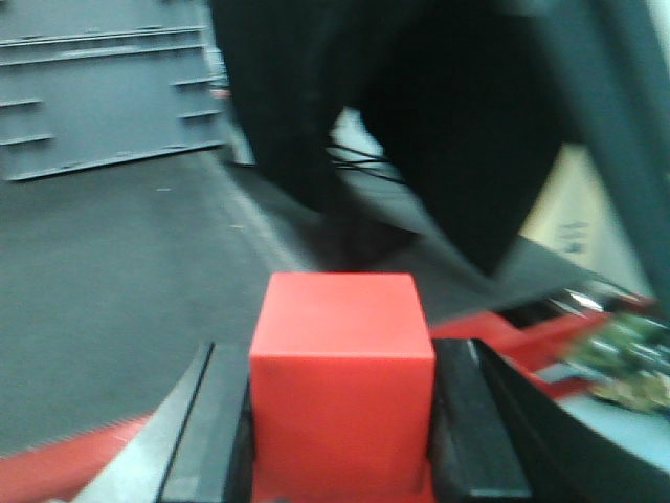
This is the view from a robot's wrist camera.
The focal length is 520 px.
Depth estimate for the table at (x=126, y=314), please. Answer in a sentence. That's 56.3 cm.
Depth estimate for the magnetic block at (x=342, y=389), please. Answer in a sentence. That's 9.3 cm.
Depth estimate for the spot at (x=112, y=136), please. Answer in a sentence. That's 115.5 cm.
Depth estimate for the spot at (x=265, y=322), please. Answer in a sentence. That's 10.2 cm.
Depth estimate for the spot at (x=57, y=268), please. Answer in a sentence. That's 66.5 cm.
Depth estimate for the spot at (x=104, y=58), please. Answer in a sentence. That's 94.8 cm.
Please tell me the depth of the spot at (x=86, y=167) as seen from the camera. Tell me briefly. Estimated at 101.8 cm.
